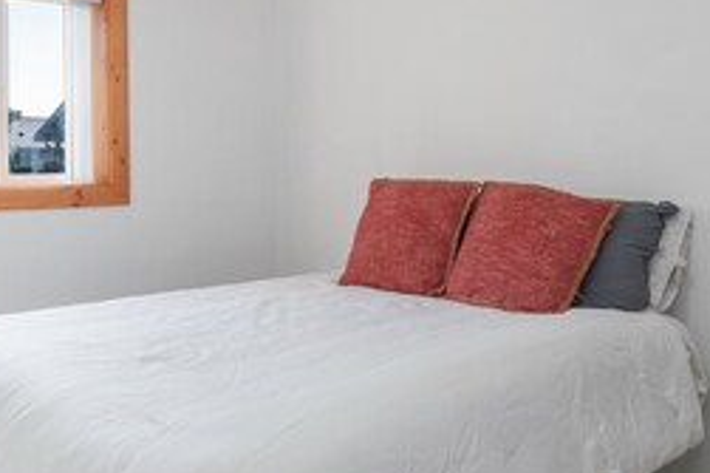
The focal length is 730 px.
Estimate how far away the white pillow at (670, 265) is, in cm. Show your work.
Edges: (686, 206), (655, 312)
Actual size ≈ 36.2 cm
Apparent size = √((686 − 655)² + (312 − 206)²) = 110 px
Distance = focal length × actual size ÷ apparent size = 730 × 36.2 ÷ 110 = 240.2 cm
